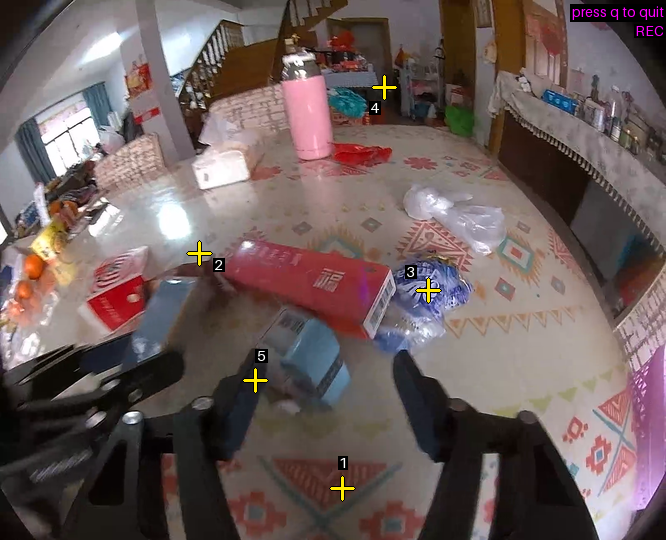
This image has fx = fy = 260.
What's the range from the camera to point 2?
roughly 10.5 inches
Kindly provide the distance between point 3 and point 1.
roughly 5.2 inches
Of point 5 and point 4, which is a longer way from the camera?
point 4
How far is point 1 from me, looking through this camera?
roughly 4.4 inches
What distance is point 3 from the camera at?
roughly 6.1 inches
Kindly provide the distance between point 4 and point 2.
roughly 182.2 inches
